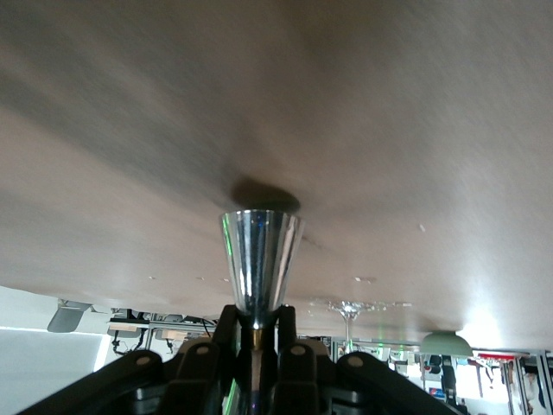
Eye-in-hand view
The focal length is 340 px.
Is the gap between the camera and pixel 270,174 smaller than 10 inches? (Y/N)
Y
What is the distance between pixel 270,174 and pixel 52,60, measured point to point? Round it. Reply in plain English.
It's about 3 inches.
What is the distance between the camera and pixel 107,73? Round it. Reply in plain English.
About 3 inches from the camera.
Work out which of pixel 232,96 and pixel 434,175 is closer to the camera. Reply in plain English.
Pixel 232,96 is in front.
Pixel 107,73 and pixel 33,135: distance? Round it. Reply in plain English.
Close to 2 inches.
